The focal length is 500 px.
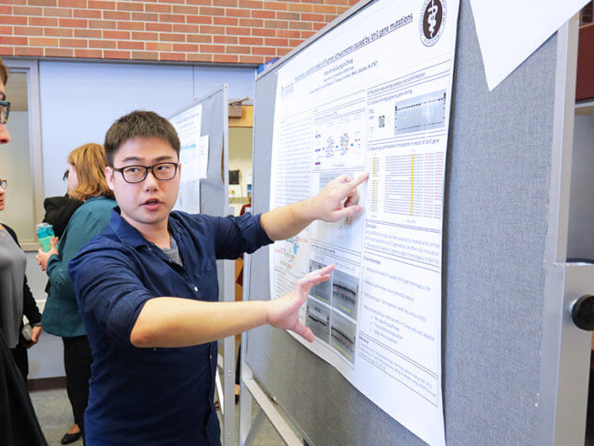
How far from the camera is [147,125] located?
137 cm

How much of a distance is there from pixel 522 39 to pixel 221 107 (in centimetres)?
146

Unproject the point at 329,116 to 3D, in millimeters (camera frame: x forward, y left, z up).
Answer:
(1195, -74, 251)

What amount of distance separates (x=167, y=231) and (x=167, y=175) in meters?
0.16

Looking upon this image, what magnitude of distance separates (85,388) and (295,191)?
1.68m

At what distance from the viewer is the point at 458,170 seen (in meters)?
0.84

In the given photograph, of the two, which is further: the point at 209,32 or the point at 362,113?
the point at 209,32

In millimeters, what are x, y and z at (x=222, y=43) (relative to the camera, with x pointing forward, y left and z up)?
(3830, 586, 1400)

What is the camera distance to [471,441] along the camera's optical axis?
816 millimetres

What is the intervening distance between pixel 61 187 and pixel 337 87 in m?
3.03

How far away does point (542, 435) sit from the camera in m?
0.69

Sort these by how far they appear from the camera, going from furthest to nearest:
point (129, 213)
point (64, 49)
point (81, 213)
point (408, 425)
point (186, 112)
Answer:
point (64, 49) > point (186, 112) > point (81, 213) > point (129, 213) > point (408, 425)

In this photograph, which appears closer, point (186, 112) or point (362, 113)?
point (362, 113)

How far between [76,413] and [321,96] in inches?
81.4

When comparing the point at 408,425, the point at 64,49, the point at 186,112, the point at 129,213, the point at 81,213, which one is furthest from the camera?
the point at 64,49

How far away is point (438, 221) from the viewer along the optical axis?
0.85m

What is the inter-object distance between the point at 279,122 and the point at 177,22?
2.63m

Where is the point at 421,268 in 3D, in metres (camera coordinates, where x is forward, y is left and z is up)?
(0.89, -0.21, -0.08)

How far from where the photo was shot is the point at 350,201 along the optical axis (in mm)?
1094

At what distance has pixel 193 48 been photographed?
12.3ft

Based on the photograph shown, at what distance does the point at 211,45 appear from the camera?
380 centimetres

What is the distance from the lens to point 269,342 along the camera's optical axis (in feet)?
5.51

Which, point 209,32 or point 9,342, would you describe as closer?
point 9,342
